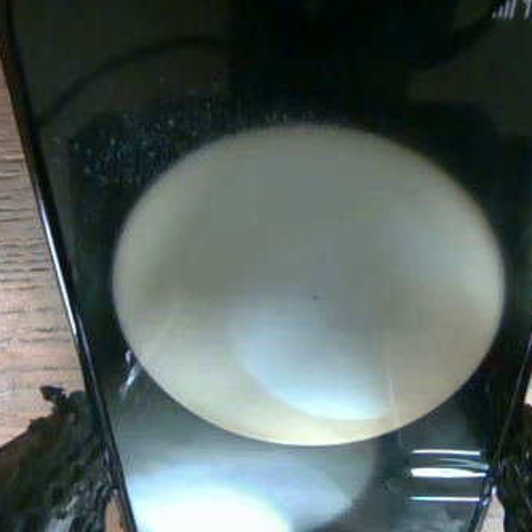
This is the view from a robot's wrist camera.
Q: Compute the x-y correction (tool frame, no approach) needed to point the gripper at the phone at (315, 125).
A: right: 0.0 inches / up: 2.3 inches
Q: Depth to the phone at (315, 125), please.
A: around 2.5 inches
